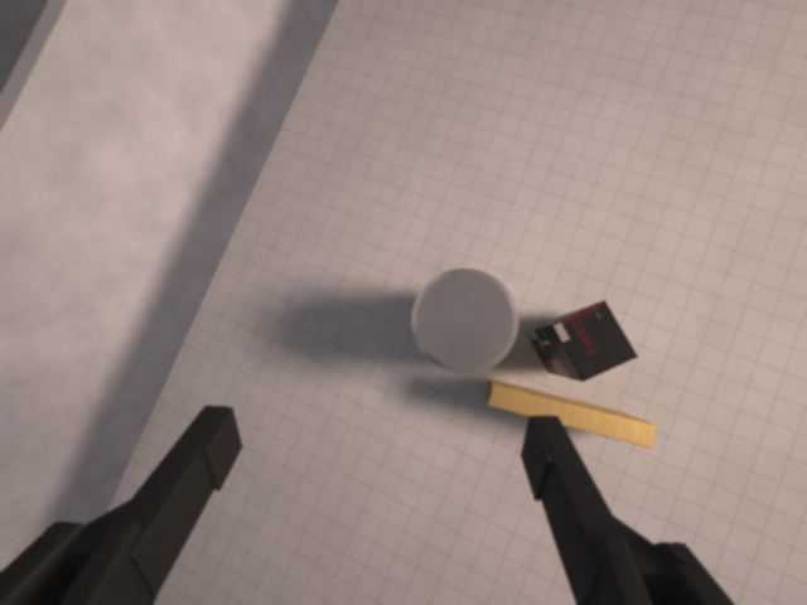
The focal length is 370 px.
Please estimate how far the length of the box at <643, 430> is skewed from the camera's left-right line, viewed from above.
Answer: 14°
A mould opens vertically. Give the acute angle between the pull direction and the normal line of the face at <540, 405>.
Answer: 0°
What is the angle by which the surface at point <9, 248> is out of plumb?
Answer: 0°
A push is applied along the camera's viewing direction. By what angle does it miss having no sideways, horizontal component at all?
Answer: 11°
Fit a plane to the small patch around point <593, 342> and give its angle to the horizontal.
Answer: 0°
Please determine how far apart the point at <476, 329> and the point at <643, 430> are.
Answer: 0.151 meters
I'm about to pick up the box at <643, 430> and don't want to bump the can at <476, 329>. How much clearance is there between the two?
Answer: 0.015 meters
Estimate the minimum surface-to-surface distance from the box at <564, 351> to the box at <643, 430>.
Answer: 0.018 meters
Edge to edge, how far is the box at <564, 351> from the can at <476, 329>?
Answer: 0.022 meters
